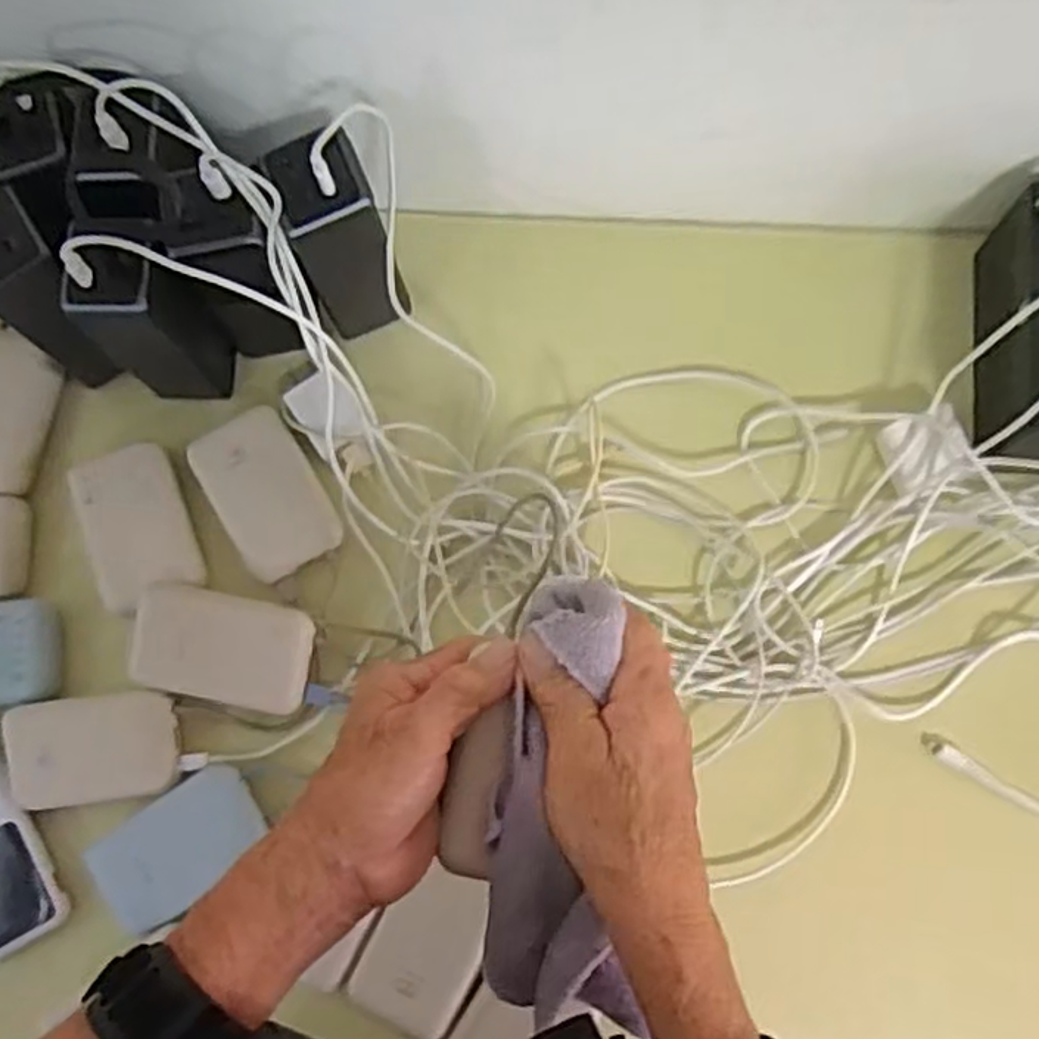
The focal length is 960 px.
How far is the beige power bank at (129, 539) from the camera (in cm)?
58.6
